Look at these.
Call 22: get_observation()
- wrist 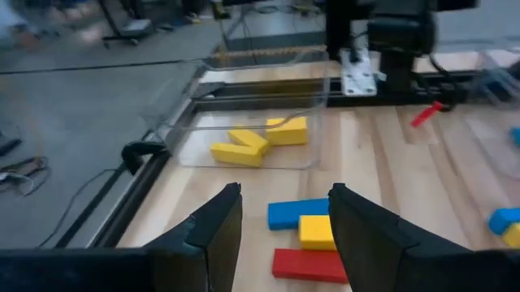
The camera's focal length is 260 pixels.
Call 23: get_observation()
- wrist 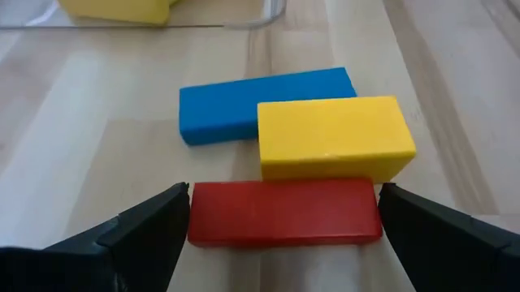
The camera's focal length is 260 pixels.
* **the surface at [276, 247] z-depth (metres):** 0.11
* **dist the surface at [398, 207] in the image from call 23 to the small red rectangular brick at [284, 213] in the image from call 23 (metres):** 0.04
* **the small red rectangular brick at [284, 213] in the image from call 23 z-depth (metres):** 0.10
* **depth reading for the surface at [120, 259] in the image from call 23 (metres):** 0.06
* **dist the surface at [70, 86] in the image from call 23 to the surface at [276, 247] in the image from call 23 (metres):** 0.16
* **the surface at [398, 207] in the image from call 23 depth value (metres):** 0.09
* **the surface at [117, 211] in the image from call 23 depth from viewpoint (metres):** 0.12
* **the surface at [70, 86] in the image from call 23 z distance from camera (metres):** 0.16
